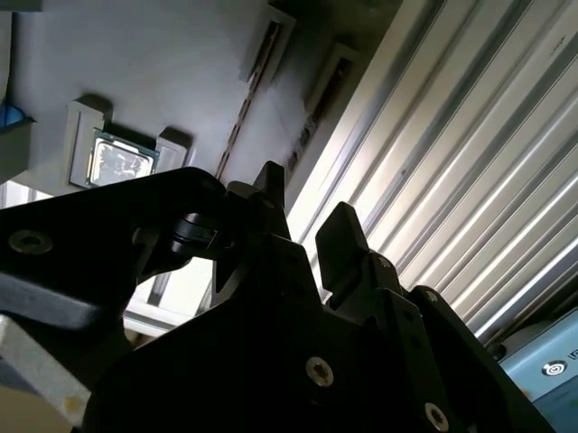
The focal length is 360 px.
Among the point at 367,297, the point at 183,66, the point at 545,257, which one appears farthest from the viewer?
the point at 545,257

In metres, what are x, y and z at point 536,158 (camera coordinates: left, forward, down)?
(-0.154, 0.220, -0.036)

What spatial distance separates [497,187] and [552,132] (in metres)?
0.04

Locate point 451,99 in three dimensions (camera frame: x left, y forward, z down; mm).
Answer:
(-93, 203, -66)

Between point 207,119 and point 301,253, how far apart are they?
0.14 metres

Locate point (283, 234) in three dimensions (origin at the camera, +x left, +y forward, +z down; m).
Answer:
(0.001, 0.104, 0.006)

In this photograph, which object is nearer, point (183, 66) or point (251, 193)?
point (251, 193)

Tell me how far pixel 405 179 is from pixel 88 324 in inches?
8.00

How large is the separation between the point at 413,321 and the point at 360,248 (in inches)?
1.49

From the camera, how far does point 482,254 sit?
10.16 inches

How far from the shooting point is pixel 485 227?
0.808 ft

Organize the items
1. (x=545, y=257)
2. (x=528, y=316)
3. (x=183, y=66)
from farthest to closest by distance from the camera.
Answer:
(x=528, y=316) > (x=545, y=257) > (x=183, y=66)

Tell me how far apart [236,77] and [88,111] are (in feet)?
0.27

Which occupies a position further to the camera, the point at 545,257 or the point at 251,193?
the point at 545,257

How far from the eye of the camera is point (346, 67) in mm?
172

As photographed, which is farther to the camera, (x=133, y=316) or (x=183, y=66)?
(x=133, y=316)

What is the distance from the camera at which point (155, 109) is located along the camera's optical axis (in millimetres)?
201

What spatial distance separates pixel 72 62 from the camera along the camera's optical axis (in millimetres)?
188

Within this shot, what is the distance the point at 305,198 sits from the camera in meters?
0.23

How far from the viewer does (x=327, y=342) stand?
0.229 feet

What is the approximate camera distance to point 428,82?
198mm

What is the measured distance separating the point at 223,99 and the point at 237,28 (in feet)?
0.12

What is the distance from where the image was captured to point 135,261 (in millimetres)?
82
